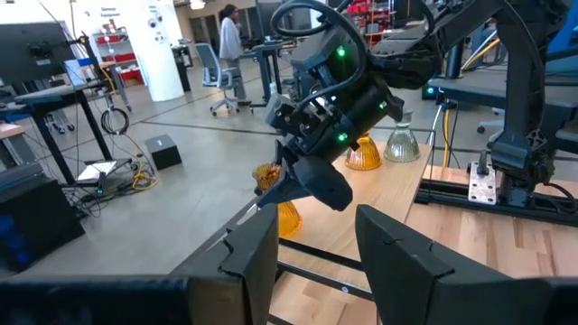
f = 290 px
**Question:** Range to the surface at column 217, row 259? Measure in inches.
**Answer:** 2.5

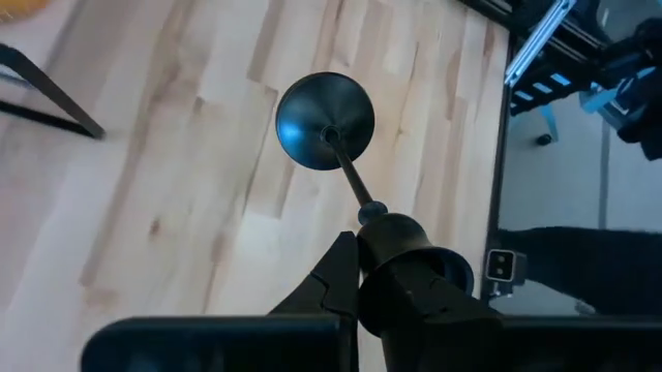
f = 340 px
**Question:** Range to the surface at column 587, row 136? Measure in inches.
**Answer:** 76.5

